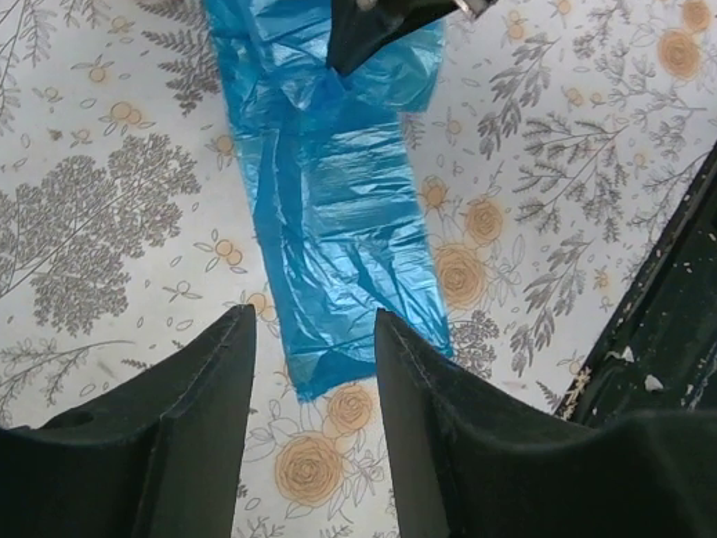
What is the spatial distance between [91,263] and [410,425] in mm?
247

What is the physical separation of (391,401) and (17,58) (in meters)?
0.292

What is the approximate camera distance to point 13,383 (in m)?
0.265

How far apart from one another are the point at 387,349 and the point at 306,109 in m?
0.224

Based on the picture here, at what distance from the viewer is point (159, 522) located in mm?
60

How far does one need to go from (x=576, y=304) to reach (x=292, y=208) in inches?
8.04

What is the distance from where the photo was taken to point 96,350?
0.279m

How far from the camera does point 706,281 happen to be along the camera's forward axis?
1.369 ft

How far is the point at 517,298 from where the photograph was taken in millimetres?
362

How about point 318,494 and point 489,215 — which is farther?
point 489,215

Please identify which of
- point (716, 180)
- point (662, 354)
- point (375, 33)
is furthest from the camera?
point (716, 180)

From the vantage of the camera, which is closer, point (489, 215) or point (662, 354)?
point (489, 215)

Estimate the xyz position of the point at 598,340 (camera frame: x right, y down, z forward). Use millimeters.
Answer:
(163, 49, 382)

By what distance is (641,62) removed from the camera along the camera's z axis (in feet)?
1.358

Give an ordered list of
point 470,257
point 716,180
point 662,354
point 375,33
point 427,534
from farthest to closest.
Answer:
1. point 716,180
2. point 662,354
3. point 470,257
4. point 375,33
5. point 427,534

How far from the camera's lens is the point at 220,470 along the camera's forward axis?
0.315 feet

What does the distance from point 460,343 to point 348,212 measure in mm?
108

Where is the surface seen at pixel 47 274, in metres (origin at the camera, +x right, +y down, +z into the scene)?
(-0.164, 0.003, 0.274)

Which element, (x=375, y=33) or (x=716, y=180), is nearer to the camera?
(x=375, y=33)

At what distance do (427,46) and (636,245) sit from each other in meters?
0.214

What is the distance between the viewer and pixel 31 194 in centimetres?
27.5

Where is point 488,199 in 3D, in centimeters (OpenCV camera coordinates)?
(8.5, -4.6, 36.2)

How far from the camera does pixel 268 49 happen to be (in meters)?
0.294
